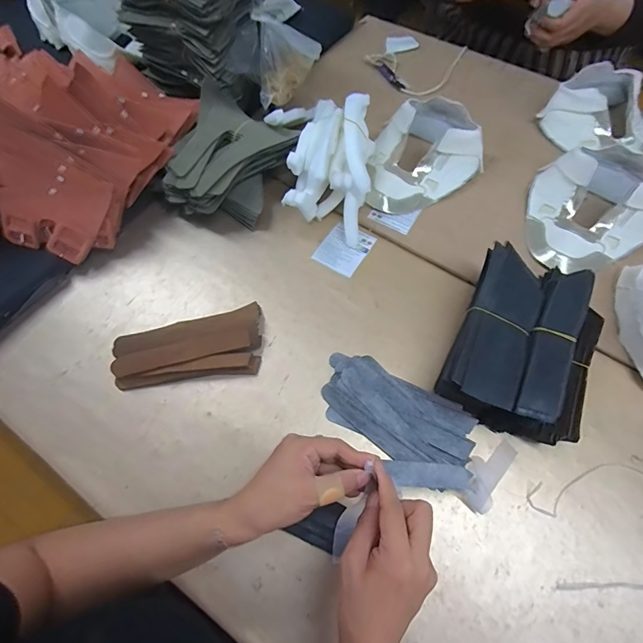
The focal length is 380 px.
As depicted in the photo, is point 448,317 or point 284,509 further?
point 448,317

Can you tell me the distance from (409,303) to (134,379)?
390 millimetres

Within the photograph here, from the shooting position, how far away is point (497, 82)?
741 mm

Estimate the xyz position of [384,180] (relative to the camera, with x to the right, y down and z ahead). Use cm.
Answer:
(10.5, -23.5, 63.1)

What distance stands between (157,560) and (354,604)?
16.3cm

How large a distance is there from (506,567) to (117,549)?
1.288ft

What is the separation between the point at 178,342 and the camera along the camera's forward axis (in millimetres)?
492

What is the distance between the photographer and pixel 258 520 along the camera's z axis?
30.6 centimetres

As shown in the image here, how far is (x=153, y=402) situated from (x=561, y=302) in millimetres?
522

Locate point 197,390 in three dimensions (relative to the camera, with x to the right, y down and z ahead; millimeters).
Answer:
(-163, 91, 499)

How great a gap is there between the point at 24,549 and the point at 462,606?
0.42 meters

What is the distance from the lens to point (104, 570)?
0.31 meters

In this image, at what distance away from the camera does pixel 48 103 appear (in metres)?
0.53

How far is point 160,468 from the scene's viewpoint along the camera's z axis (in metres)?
0.46

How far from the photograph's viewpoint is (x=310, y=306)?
0.56 m

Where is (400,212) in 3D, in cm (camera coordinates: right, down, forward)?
(12.8, -17.8, 61.8)

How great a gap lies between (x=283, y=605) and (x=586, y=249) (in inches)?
24.28

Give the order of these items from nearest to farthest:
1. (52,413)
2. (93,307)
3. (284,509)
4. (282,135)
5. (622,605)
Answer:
(284,509) < (622,605) < (52,413) < (93,307) < (282,135)

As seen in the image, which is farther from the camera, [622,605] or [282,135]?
[282,135]

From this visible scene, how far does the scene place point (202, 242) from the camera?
0.61 m

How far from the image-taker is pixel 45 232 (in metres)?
0.55

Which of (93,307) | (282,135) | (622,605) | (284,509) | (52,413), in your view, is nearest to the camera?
(284,509)
